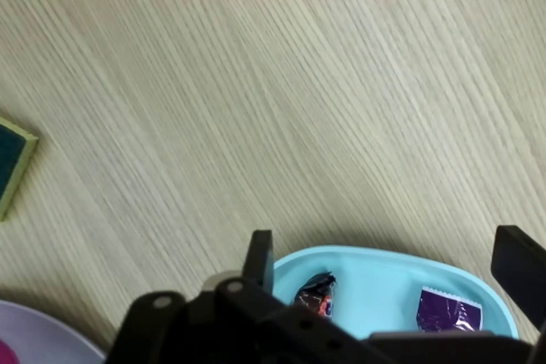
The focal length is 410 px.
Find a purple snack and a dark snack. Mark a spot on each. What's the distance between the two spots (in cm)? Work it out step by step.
Purple snack: at (449, 310), depth ≈ 27.4 cm
Dark snack: at (317, 295), depth ≈ 27.9 cm
Gap across the image ≈ 8.8 cm
Depth gap = 27.9 - 27.4 = 0.5 cm
Straight-line distance = √(gap across the image² + depth gap²) = √(8.8² + 0.5²) = 8.8 cm
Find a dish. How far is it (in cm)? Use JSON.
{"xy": [378, 281], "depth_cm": 28.8}
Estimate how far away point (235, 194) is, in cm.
28.4
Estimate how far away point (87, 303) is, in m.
0.30
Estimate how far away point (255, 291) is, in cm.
11.5
